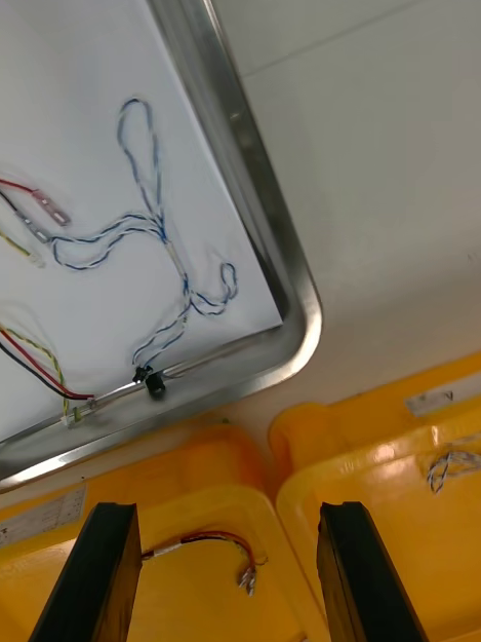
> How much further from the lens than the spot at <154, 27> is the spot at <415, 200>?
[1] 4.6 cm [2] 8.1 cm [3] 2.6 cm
1
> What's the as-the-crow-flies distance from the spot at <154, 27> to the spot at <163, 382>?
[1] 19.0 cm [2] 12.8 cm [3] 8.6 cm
1
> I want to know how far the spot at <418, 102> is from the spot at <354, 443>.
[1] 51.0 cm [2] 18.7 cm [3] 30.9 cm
2
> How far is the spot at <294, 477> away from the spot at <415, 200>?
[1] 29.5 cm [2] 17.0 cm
2
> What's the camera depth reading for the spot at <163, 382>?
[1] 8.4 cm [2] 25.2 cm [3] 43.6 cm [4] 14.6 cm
2
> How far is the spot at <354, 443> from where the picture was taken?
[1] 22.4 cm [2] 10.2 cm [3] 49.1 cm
1
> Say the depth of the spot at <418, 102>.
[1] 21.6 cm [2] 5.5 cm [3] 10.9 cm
1
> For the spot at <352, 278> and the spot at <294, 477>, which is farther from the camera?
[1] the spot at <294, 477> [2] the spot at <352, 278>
2
